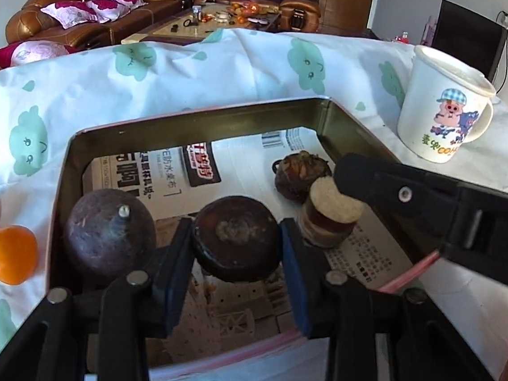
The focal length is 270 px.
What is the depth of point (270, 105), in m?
0.202
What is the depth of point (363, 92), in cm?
28.2
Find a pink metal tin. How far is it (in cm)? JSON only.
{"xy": [195, 115], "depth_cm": 18.7}
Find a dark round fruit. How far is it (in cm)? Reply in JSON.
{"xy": [235, 240], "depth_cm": 10.2}
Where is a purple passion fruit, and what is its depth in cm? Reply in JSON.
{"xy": [108, 231], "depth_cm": 10.8}
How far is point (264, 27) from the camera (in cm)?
170.5
